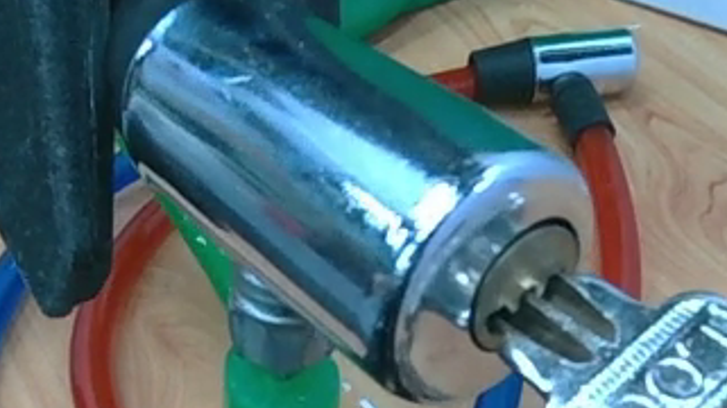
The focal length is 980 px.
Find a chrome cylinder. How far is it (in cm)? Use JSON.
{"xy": [365, 189], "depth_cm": 7.3}
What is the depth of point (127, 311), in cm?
32.1
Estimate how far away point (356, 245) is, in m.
0.073
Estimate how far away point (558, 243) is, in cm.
7.3
